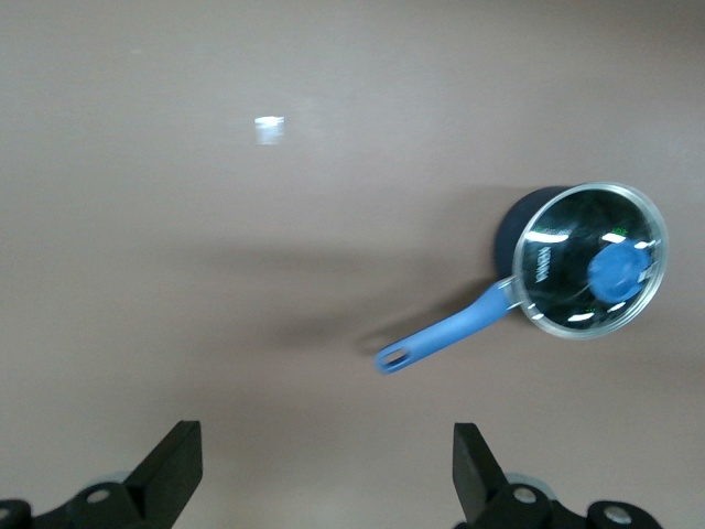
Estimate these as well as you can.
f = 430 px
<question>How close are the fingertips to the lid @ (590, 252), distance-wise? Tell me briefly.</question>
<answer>approx 15.6 inches</answer>
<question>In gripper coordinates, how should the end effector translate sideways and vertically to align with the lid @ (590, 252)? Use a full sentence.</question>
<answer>It's 10.2 inches to the right and 2.1 inches up in the gripper's frame.</answer>
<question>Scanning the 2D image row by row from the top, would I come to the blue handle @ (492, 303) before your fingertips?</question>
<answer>Yes.</answer>
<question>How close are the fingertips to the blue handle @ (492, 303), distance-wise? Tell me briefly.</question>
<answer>approx 13.5 inches</answer>
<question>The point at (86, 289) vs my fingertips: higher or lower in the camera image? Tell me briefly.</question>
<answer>In the camera image, the point at (86, 289) appears higher than the fingertips.</answer>
